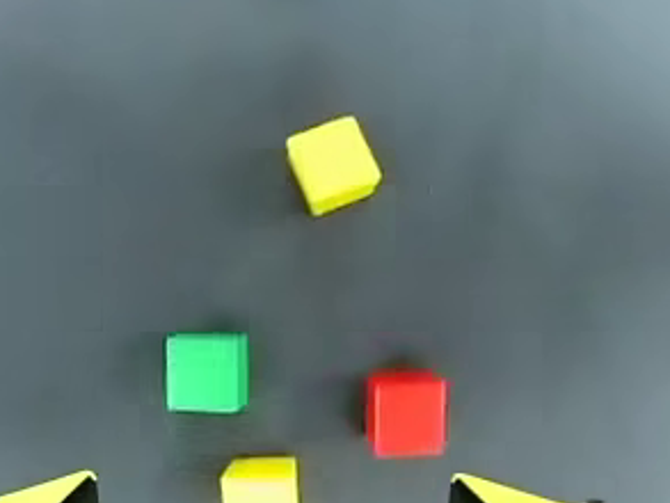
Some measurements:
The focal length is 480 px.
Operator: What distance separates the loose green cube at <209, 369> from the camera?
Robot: 7.5 inches.
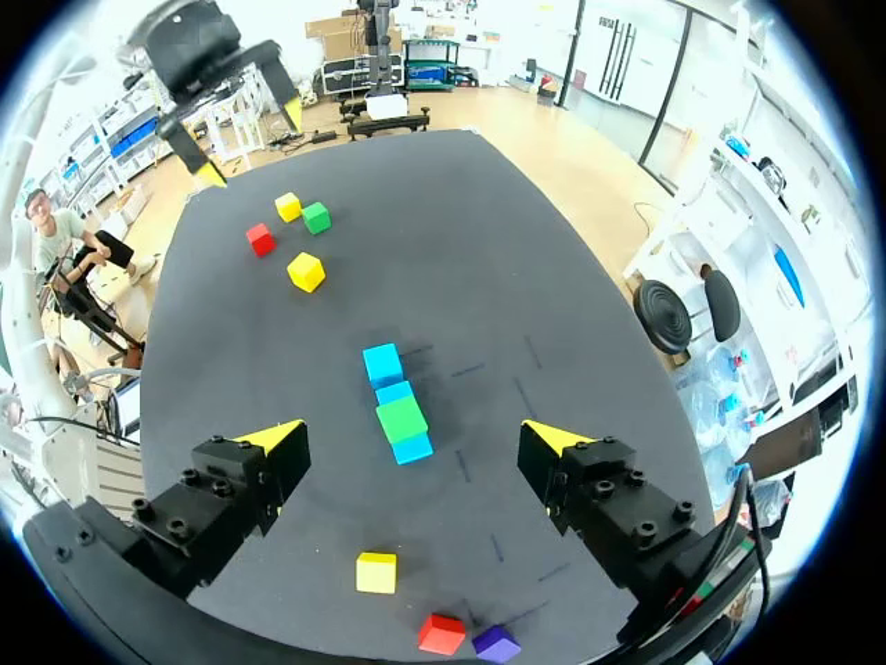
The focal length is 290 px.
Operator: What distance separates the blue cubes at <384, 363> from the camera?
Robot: 10.2 inches.
